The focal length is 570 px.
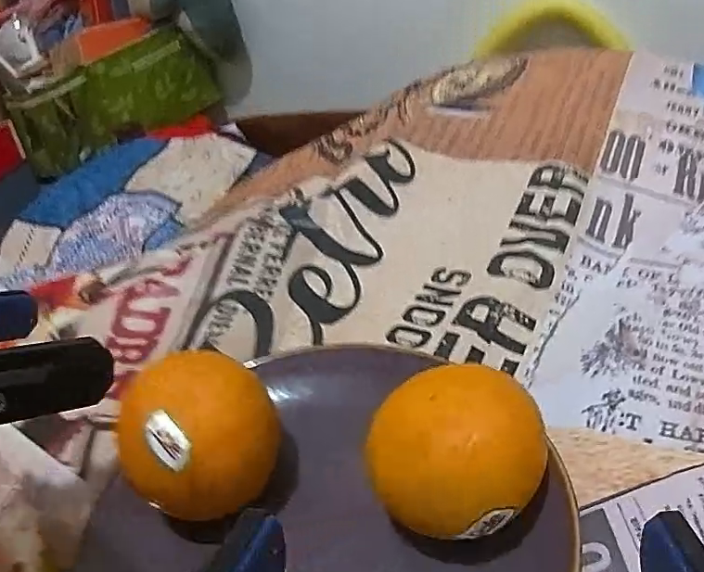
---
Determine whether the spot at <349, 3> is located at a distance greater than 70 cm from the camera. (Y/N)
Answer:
Y
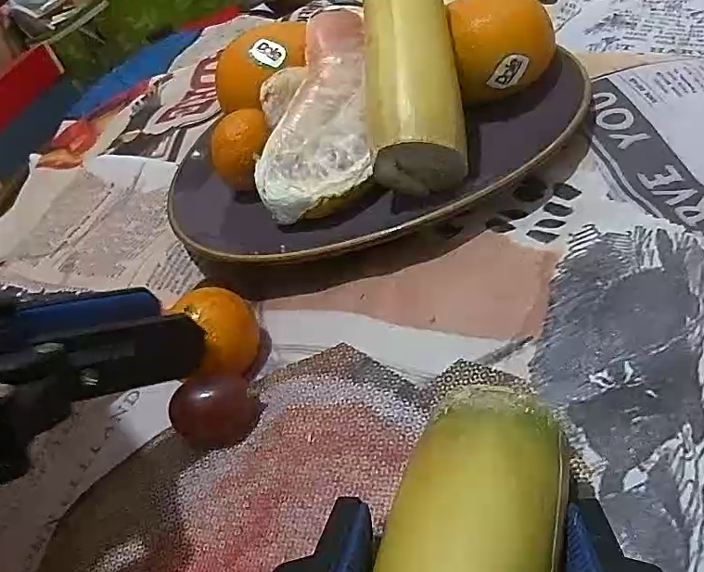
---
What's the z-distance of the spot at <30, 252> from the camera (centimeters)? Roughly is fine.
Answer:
30 cm
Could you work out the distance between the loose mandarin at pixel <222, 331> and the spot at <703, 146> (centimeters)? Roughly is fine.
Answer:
18 cm
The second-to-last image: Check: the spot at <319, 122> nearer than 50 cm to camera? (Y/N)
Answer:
N
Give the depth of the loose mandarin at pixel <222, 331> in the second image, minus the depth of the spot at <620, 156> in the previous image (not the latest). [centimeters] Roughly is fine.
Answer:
-22 cm
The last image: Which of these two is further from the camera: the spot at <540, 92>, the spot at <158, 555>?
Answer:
the spot at <540, 92>
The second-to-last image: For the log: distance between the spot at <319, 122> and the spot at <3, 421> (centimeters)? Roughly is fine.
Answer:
83 cm
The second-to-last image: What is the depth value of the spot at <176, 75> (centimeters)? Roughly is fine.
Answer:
154 cm
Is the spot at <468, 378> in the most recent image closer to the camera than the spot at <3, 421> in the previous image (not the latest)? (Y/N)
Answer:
N
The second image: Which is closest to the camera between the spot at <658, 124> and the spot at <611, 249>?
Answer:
the spot at <611, 249>
